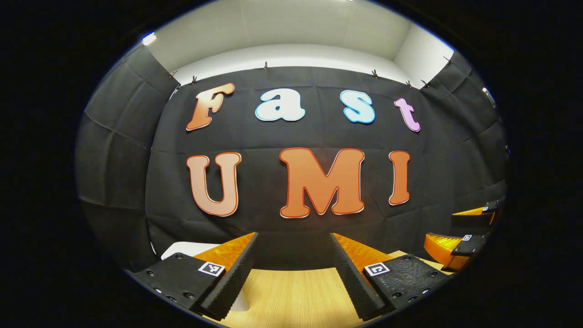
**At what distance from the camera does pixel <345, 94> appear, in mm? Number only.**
554

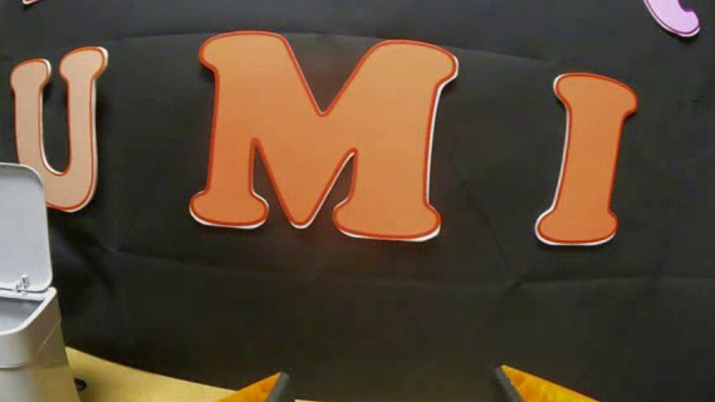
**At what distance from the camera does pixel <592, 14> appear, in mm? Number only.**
507

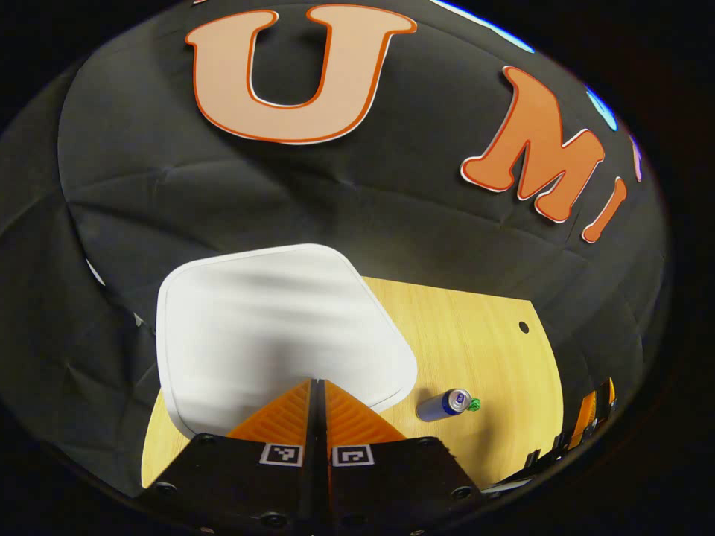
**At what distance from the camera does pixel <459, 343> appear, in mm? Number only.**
613

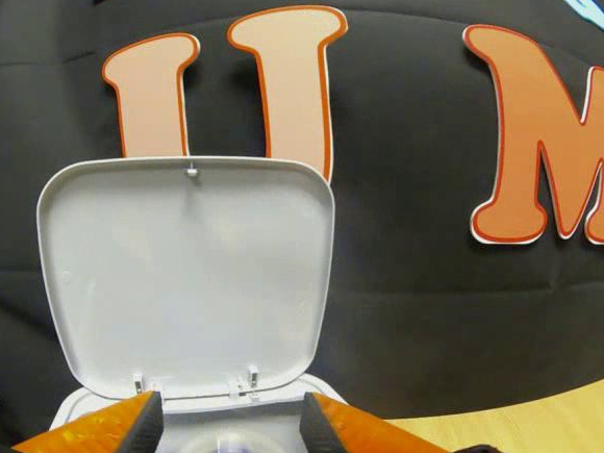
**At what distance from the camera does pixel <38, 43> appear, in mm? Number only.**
365

